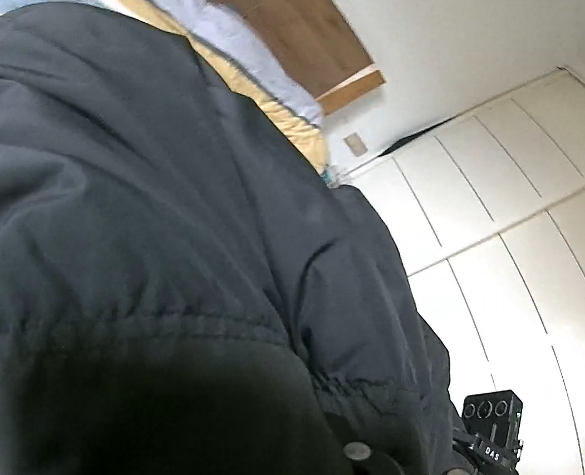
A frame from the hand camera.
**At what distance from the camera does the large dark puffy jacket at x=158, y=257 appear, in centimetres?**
About 7.5 cm.

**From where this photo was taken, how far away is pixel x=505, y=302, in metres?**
About 1.253 m.

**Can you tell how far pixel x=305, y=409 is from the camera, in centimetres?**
About 7.3 cm.

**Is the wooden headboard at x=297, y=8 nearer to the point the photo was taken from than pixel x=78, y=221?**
No.

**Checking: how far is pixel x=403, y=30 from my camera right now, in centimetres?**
About 134.0 cm.

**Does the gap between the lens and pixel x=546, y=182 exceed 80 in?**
No.

